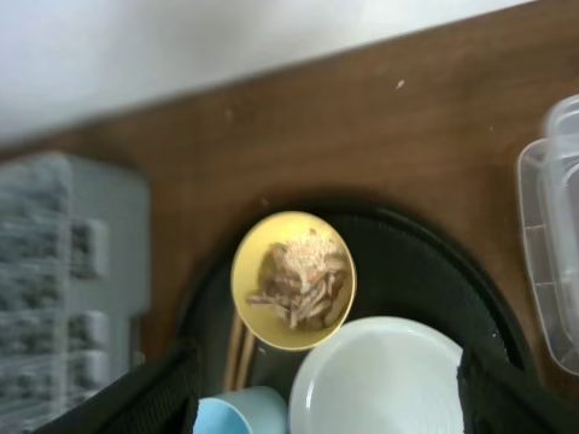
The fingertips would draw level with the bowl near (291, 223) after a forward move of 26.3 cm.
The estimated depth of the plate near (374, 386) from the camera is 35.4 cm.
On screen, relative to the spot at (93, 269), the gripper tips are lower.
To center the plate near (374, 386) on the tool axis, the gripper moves 4.2 cm to the right and 21.6 cm down.
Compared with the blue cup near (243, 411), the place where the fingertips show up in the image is higher.
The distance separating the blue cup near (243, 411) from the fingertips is 25.6 cm.
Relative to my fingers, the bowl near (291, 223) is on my left.
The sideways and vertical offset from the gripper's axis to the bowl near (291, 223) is 3.6 cm to the left and 8.9 cm down.
